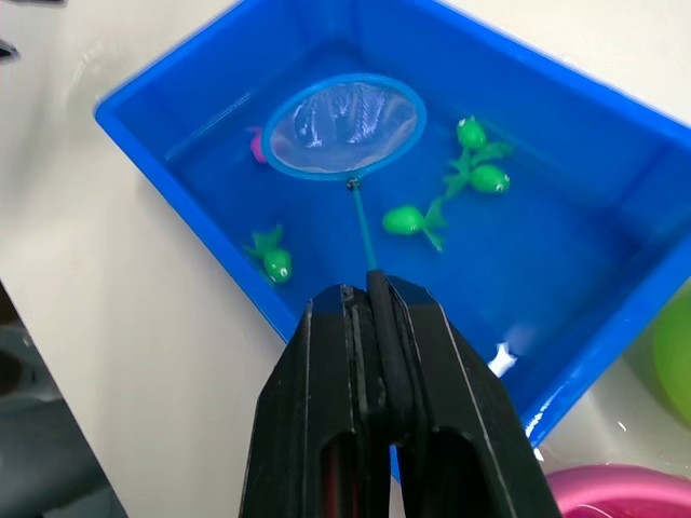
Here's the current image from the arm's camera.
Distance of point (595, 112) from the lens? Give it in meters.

0.203 metres.

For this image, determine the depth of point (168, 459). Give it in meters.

0.242 metres.

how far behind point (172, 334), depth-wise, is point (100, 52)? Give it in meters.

0.141 metres.

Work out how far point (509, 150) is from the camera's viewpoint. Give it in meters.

0.252 metres.

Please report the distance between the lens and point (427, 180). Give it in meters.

0.257 metres.

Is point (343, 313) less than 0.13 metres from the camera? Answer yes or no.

Yes.

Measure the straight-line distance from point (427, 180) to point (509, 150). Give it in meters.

0.052 metres.

